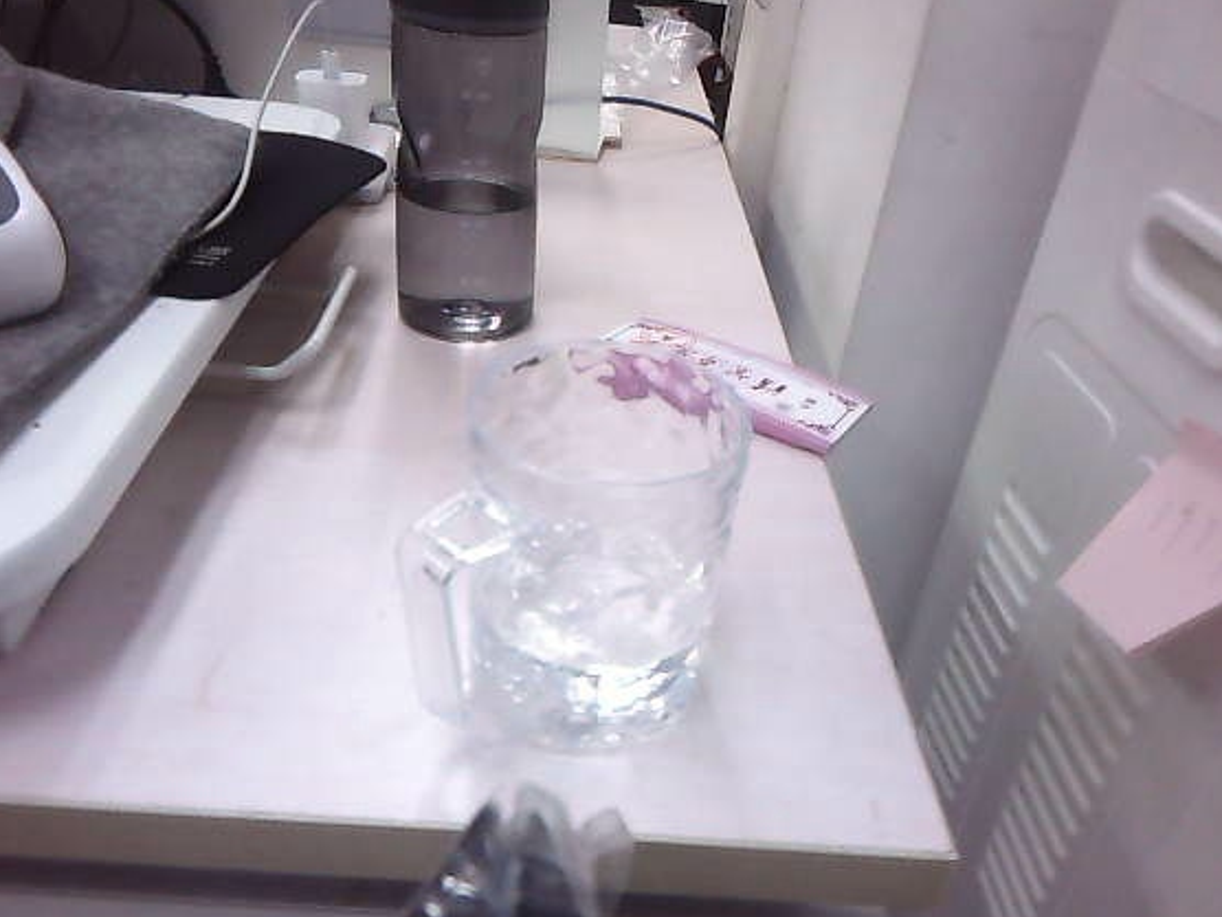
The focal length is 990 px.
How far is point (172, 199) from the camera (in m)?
0.43
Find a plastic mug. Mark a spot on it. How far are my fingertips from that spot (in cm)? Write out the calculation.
Where the fingertips would meet: pixel (501, 835), depth: about 9.5 cm
Plastic mug: pixel (585, 544), depth: about 25.2 cm
Forward = object depth - fingertip depth = 25.2 - 9.5 = 15.7 cm
Right of the fingertips: about 0.6 cm
Down from the fingertips: about -1.0 cm
Straight-line distance = sqrt(forward^2 + right^2 + down^2) = sqrt(15.7^2 + 0.6^2 + (-1.0)^2) = 15.7 cm
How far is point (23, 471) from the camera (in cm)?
28.8
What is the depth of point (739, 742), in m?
0.30
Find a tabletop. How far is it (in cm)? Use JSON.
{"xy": [273, 652], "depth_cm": 31.7}
